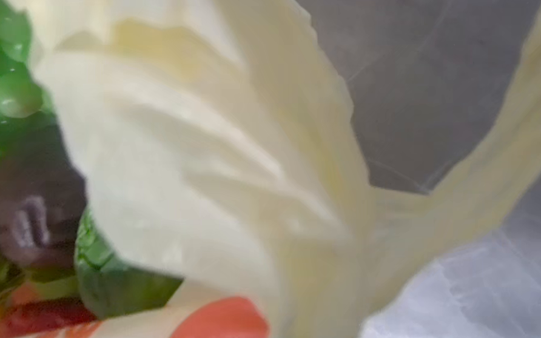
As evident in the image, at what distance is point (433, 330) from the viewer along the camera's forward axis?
0.15m

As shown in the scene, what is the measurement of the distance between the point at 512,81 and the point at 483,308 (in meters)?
0.07

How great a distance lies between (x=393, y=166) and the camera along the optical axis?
14.8cm

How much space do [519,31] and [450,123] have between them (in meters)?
0.04

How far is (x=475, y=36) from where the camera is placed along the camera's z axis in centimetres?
12.9

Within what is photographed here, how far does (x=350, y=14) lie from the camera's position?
0.15m

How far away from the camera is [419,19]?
0.14 m

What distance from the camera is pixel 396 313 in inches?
6.09

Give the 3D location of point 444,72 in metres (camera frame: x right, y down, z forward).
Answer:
(0.061, -0.032, 0.135)

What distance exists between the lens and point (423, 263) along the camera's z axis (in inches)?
5.80

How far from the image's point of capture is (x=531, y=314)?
0.440 feet

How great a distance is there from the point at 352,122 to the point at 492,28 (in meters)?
0.06

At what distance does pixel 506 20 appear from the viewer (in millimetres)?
124

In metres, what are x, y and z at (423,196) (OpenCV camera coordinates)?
(0.054, 0.008, 0.144)

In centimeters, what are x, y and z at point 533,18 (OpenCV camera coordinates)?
(8.5, -4.5, 12.0)
